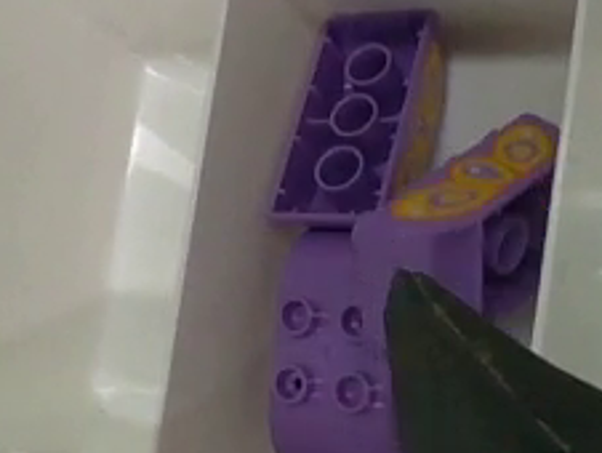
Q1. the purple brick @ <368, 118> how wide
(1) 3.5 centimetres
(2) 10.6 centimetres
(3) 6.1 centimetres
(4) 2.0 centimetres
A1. 1

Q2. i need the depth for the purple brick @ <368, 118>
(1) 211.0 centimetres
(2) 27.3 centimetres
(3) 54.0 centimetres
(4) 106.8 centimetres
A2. 2

